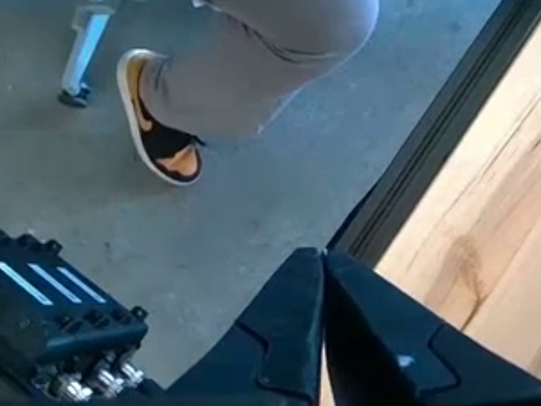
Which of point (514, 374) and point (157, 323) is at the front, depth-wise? point (514, 374)
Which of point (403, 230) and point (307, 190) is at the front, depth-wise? point (403, 230)
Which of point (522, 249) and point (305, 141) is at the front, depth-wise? point (522, 249)
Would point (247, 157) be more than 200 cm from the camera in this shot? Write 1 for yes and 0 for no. 0
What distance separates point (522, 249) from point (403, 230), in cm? 5.6 cm
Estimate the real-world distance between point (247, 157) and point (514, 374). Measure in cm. 110.5 cm
